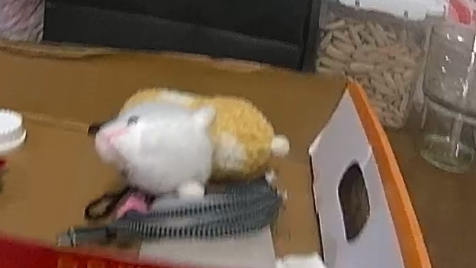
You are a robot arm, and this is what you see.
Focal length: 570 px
(1) Looking at this photo, what's the depth of the plush toy at (162, 144)? Round it.
Solution: The plush toy at (162, 144) is at a depth of 11 inches.
(2) Am I right that the plush toy at (162, 144) is wider than 3 inches? Reply YES or NO.
Solution: NO.
